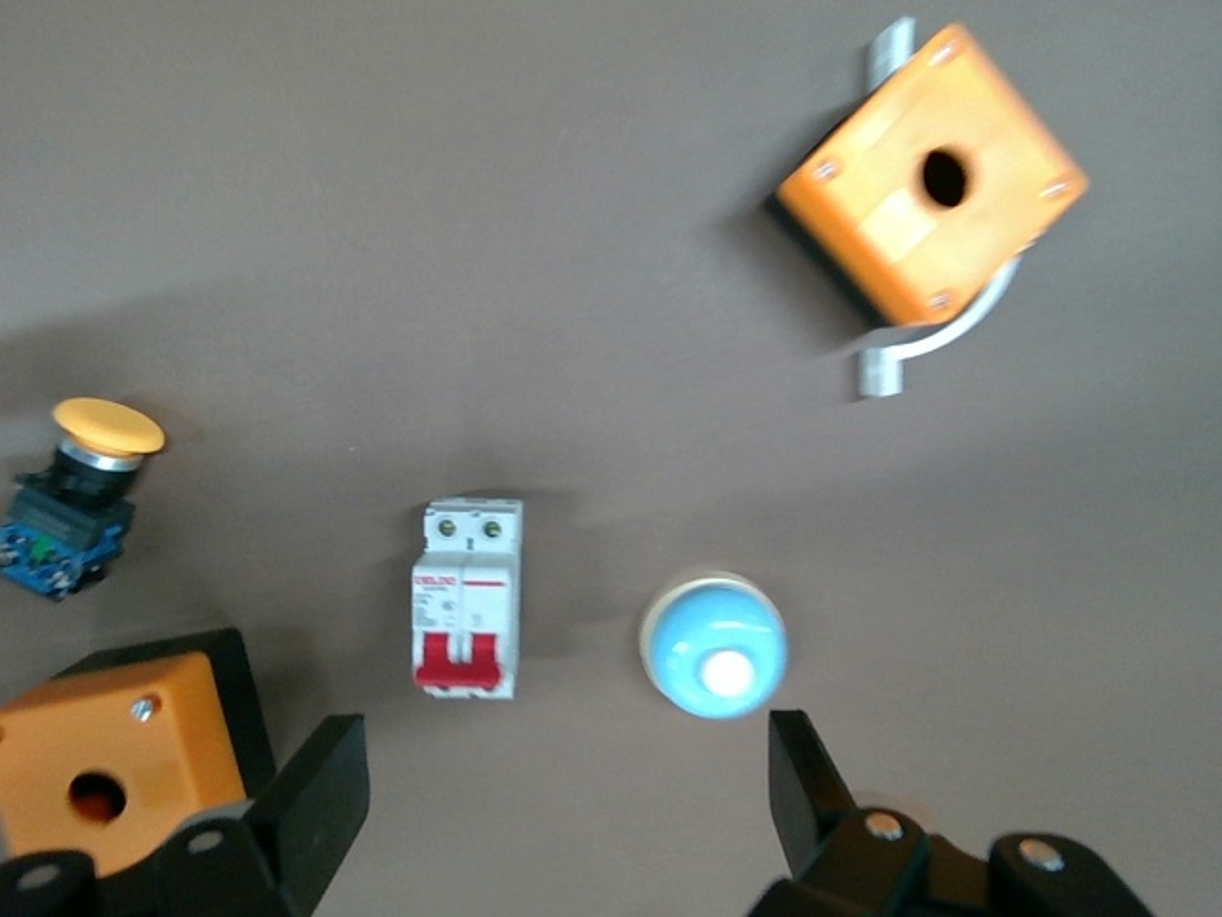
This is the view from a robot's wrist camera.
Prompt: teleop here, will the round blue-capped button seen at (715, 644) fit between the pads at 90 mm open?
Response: Yes

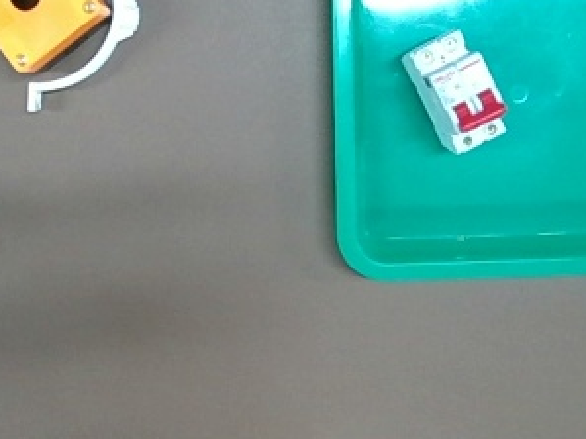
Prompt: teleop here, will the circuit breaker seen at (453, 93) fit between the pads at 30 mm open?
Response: No

